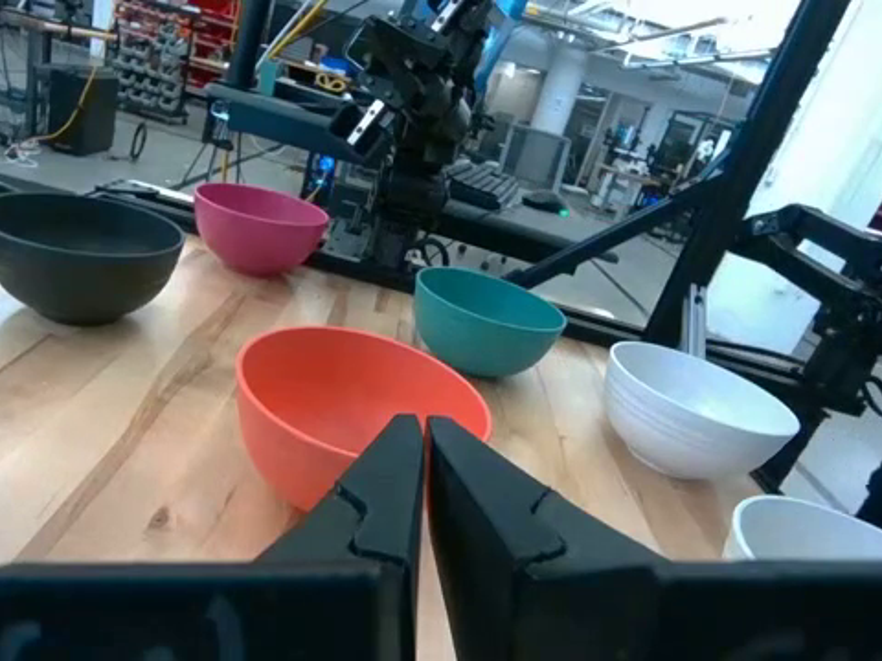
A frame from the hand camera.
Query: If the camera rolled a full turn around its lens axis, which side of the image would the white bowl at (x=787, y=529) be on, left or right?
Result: right
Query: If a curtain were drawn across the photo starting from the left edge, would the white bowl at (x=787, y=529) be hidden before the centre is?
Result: no
